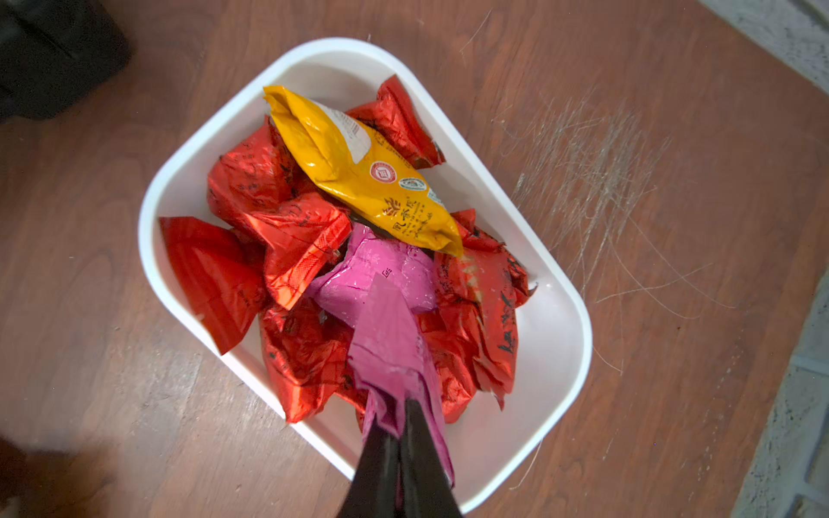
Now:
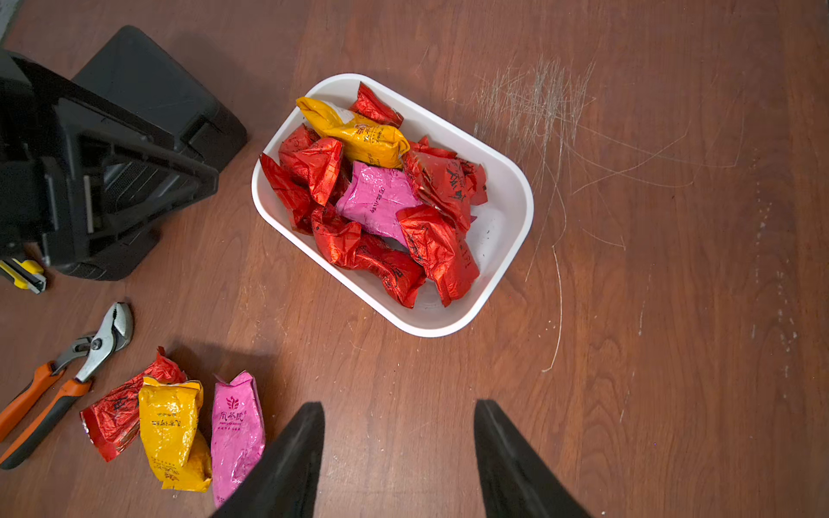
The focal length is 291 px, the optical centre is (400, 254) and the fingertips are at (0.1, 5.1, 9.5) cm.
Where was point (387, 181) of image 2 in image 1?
[399, 263]
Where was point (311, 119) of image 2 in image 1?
[294, 147]
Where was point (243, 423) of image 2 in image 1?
out of view
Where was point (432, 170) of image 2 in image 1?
[484, 297]
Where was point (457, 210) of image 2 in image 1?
[507, 377]
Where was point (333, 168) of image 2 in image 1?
[319, 252]
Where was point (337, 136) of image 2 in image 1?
[343, 201]
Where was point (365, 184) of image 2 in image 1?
[364, 262]
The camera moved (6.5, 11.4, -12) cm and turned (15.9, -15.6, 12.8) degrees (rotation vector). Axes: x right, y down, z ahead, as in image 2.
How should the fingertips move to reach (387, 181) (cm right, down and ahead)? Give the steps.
In image 1: (399, 263)
Lens distortion: small
Without the rotation = (399, 263) rotated by (-15.9, 15.6, -12.8) degrees = (494, 339)
Parallax in y = 339 - 181 = 158 px
Pixels from centre = 339 - 254 = 85 px
Depth = (focal length · move down - pixels from centre · move ahead) / parallax = (291 · 11.4 - 85 · (-12)) / 158 = (3317.4 - (-1020)) / 158 = 4337.4 / 158 = 27.5 cm
Right of the camera ≈ -1.3 cm
Down from the camera ≈ -6.5 cm
Offset = (right, down, depth) - fingertips = (-1.3, -6.5, 27.5) - (0.1, 5.1, 9.5) = (-1.4, -11.6, 18.0) cm
Between the fingers? no
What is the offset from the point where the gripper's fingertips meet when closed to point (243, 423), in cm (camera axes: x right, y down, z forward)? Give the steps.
In image 1: out of view, so can't triangulate
Depth by eye ≈ 26.3 cm
Right of the camera ≈ -14.3 cm
Down from the camera ≈ 14.2 cm
Offset = (right, down, depth) - fingertips = (-14.3, 14.2, 26.3) - (0.1, 5.1, 9.5) = (-14.4, 9.1, 16.8) cm
Between the fingers? no
